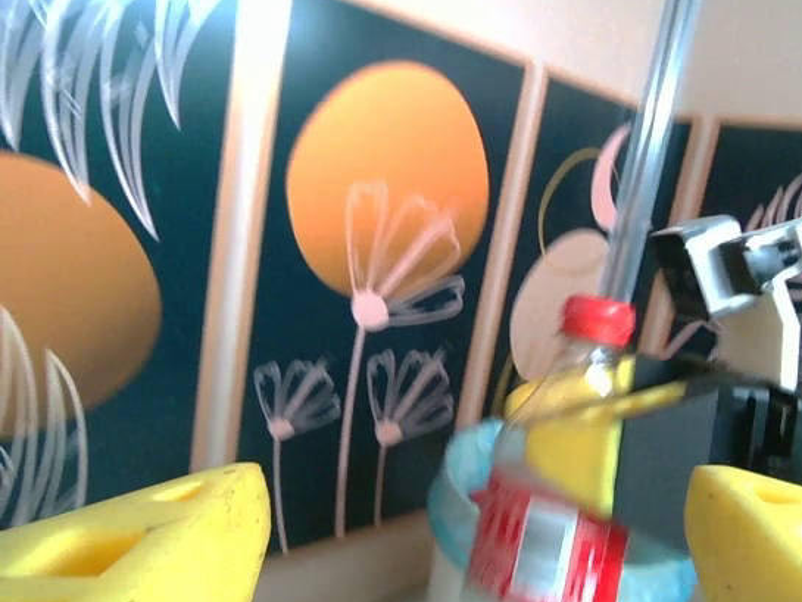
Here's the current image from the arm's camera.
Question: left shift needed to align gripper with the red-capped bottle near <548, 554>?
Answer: No.

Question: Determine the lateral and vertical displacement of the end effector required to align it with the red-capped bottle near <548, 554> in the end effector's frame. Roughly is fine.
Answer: Right by 3 centimeters and down by 12 centimeters.

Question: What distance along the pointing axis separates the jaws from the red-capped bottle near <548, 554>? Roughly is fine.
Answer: 9 centimeters.

